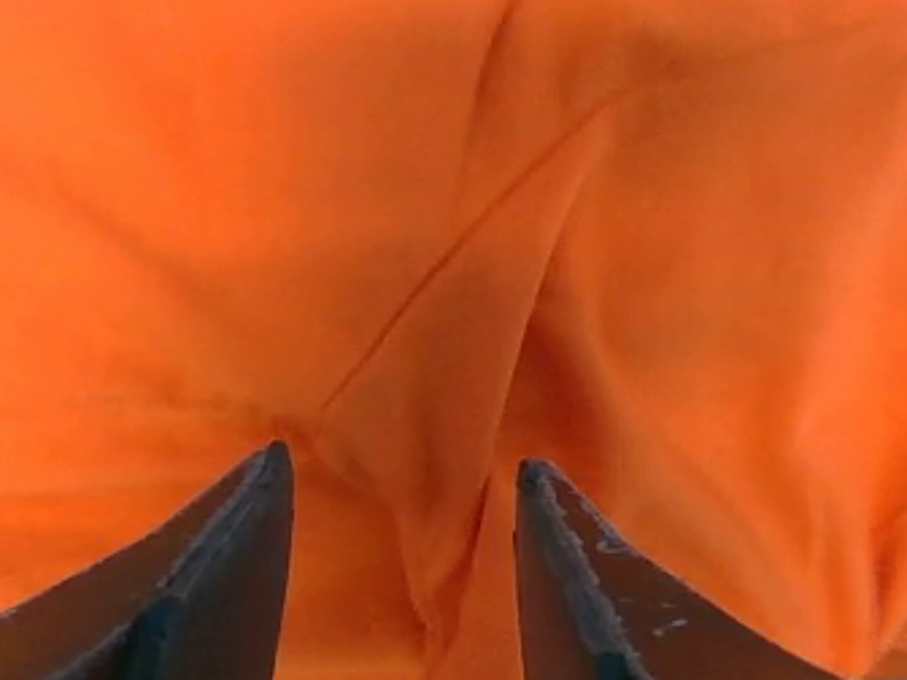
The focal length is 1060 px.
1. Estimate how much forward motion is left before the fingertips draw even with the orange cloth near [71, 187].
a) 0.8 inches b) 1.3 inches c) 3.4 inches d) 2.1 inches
d)
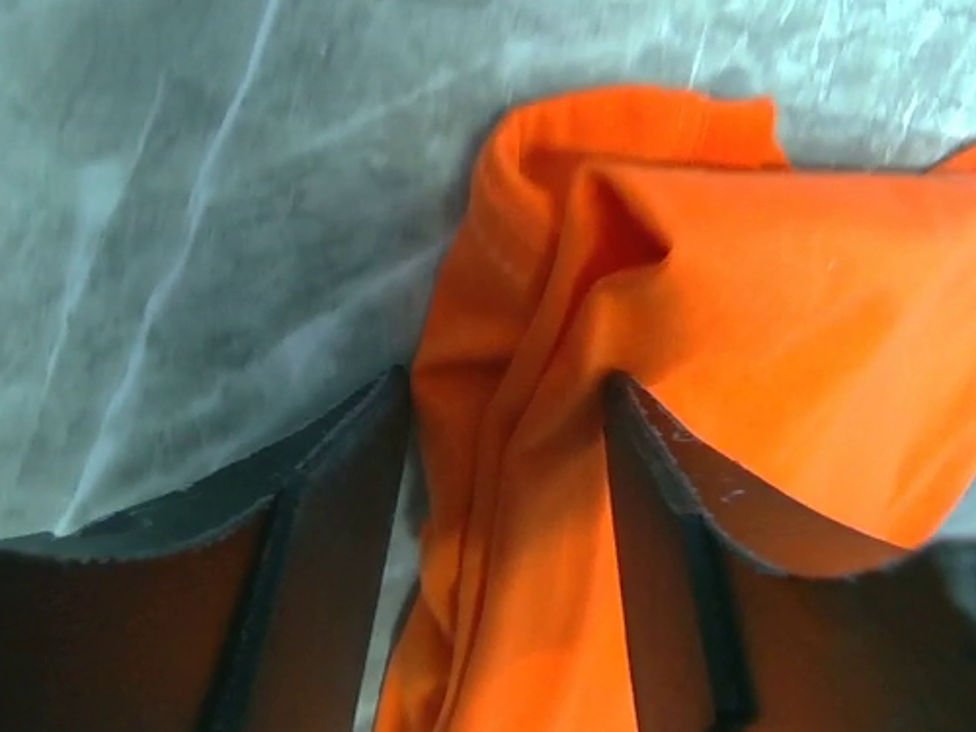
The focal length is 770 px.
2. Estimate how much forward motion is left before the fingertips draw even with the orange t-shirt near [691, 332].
0.3 inches.
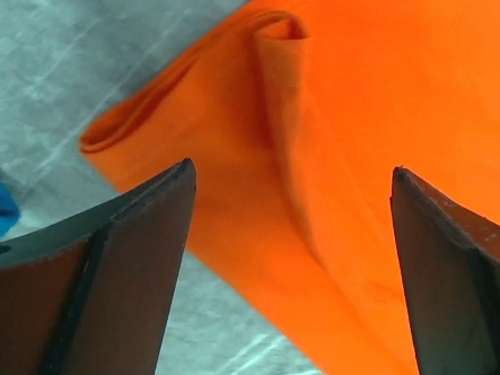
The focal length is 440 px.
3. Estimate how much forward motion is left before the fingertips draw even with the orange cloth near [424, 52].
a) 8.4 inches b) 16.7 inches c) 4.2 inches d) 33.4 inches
c)
